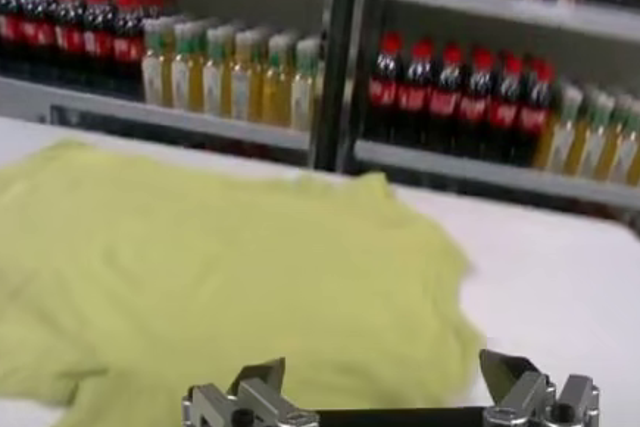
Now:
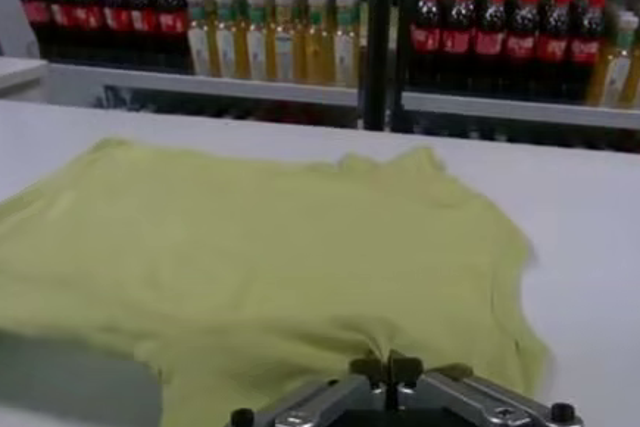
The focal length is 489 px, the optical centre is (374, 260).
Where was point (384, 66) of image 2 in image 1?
[339, 114]
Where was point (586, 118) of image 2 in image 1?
[532, 182]
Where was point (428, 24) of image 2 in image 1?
[386, 78]
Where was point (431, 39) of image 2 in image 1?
[387, 92]
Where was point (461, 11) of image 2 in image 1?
[418, 69]
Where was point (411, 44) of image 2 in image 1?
[367, 96]
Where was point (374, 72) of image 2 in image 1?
[329, 119]
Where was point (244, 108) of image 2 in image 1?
[196, 141]
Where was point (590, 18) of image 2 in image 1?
[539, 90]
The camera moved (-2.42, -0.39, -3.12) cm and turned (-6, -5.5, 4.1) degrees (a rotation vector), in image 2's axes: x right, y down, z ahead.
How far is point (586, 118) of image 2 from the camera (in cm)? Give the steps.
Same point in image 1: (532, 182)
Lens distortion: small
Without the rotation = (532, 182) rotated by (6, 5.5, -4.1) degrees = (582, 111)
Disparity in y = 111 - 118 = -7 px, too small to triangulate
Depth by eye ≈ 110.9 cm
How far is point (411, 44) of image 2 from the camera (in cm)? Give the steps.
Same point in image 1: (367, 96)
Lens distortion: small
Without the rotation = (367, 96) rotated by (6, 5.5, -4.1) degrees = (401, 36)
Disparity in x = 401 - 411 = -10 px
Pixels from centre = 401 - 374 = 27 px
Depth = (focal length * move right - pixels from centre * move ahead) / disparity = (489 * (-2.42) - 27 * (-3.12)) / (-10) = (-1183.38 - (-84.24)) / (-10) = -1099.14 / (-10) = 109.9 cm
